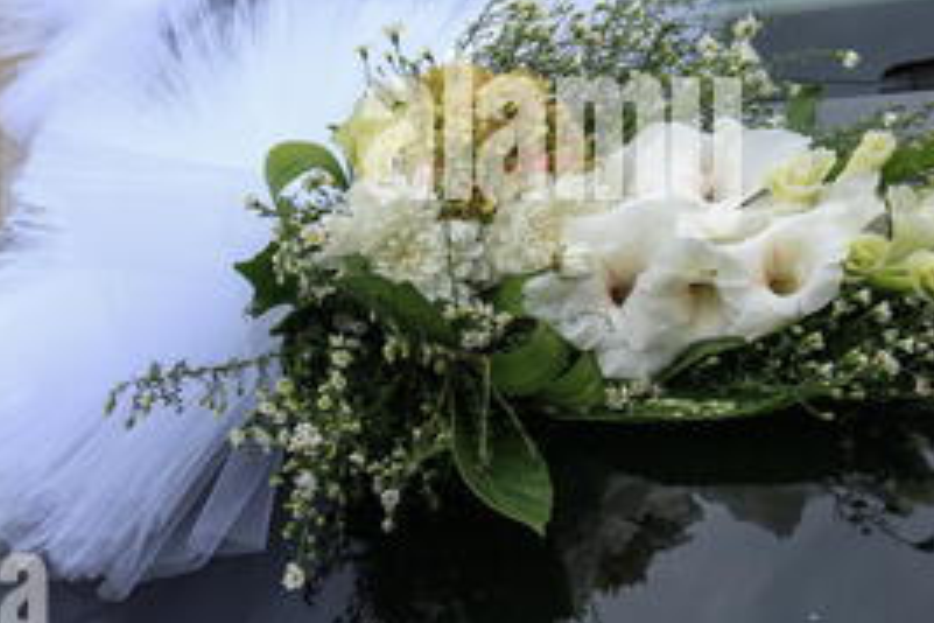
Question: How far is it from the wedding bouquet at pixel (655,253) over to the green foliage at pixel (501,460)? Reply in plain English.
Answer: Roughly 14 centimetres.

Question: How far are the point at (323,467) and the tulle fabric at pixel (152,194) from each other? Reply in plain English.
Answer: 19 centimetres or so.

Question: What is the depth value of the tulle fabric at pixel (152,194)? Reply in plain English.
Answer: Its depth is about 155 centimetres.

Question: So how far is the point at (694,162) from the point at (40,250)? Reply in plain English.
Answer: That's roughly 38 centimetres.

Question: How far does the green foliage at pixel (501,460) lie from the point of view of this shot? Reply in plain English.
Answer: Approximately 149 centimetres.

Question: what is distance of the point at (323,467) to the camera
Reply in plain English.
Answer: Maybe 147 centimetres.

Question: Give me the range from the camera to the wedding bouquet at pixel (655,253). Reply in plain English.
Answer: That's 151 centimetres.

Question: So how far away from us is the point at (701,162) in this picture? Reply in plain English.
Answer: Depth: 156 centimetres.

